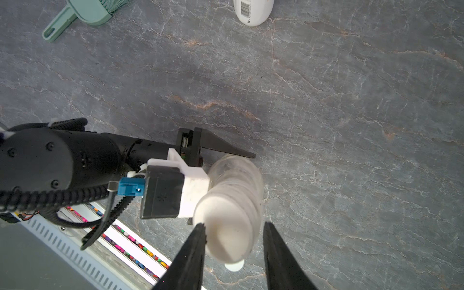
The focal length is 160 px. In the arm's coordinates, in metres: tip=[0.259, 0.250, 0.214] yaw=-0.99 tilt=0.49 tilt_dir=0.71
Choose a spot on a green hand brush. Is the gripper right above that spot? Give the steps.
Green hand brush: pixel (92, 11)
Spot straight below the gripper: (241, 174)
Gap right in the picture ≈ -0.285 m
Gap up in the picture ≈ 0.282 m
Picture right, in the arm's axes = (cos(yaw), sin(yaw)) = (cos(-0.99), sin(-0.99)) = (0.549, -0.836)
Picture up, in the arm's axes = (-sin(yaw), cos(yaw)) = (0.836, 0.549)
Move = gap right × picture right + gap up × picture up = -0.285 × (0.549, -0.836) + 0.282 × (0.836, 0.549) = (0.079, 0.393) m
Target = tip + move = (0.259, 0.250) + (0.079, 0.393) = (0.338, 0.643) m
Distance to move = √(0.079² + 0.393²) = 0.401 m
Lined up (within 0.02 m)? 0.401 ≥ 0.02, so no
